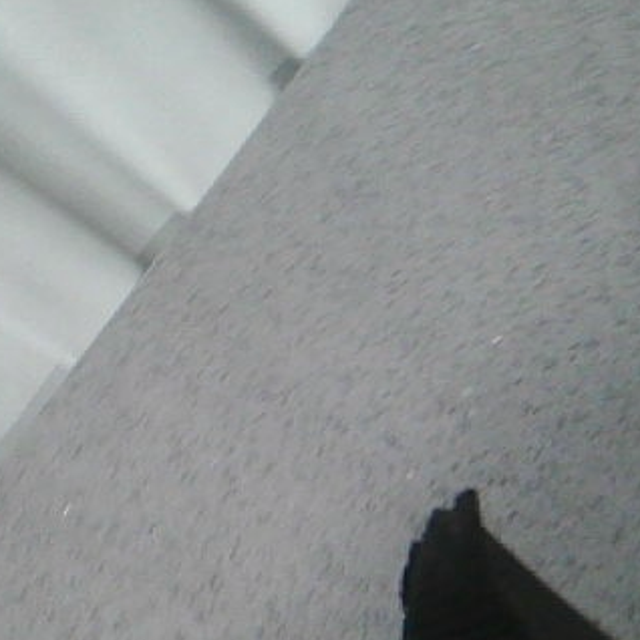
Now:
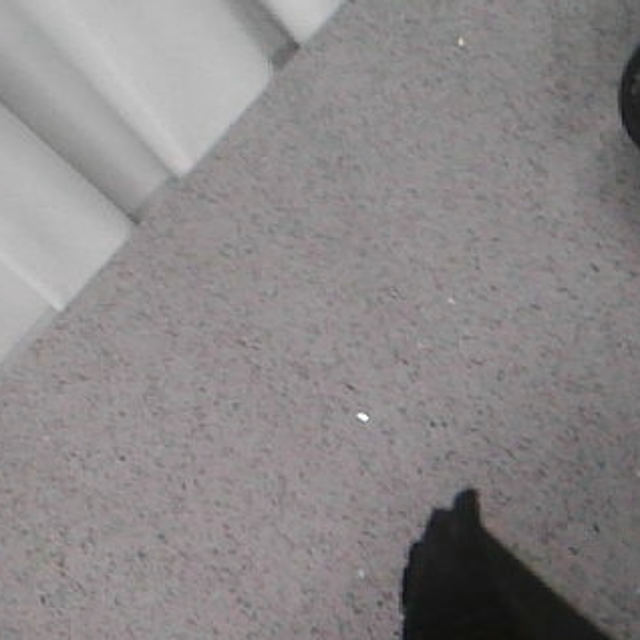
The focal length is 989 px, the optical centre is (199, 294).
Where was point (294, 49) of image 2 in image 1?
[295, 67]
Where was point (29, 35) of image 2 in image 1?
[10, 86]
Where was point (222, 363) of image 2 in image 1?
[249, 420]
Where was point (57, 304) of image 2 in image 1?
[69, 361]
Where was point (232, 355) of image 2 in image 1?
[260, 410]
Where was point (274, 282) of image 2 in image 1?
[298, 327]
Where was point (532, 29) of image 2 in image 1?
[556, 27]
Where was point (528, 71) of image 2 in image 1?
[556, 75]
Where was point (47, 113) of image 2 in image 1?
[37, 164]
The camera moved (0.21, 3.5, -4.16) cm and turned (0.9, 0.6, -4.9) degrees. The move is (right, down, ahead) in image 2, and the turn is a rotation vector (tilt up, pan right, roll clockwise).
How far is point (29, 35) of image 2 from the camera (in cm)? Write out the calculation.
Same point in image 1: (10, 86)
Lens distortion: small
Corrected for the turn = (10, 86) rotated by (-0.9, -0.6, 4.9) degrees = (18, 86)
Disparity in y = 86 - 35 = 51 px
Pixels from centre = 86 - 294 = -208 px
Depth = (focal length · move down - pixels from centre · move ahead) / disparity = (989 · 3.5 - (-208) · (-4.16)) / 51 = (3461.5 - 865.28) / 51 = 2596.22 / 51 = 50.9 cm
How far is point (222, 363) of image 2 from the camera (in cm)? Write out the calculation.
Same point in image 1: (249, 420)
Lens distortion: small
Corrected for the turn = (249, 420) rotated by (-0.9, -0.6, 4.9) degrees = (227, 439)
Disparity in y = 439 - 363 = 76 px
Pixels from centre = 439 - 294 = 145 px
Depth = (focal length · move down - pixels from centre · move ahead) / disparity = (989 · 3.5 - 145 · (-4.16)) / 76 = (3461.5 - (-603.2)) / 76 = 4064.7 / 76 = 53.5 cm
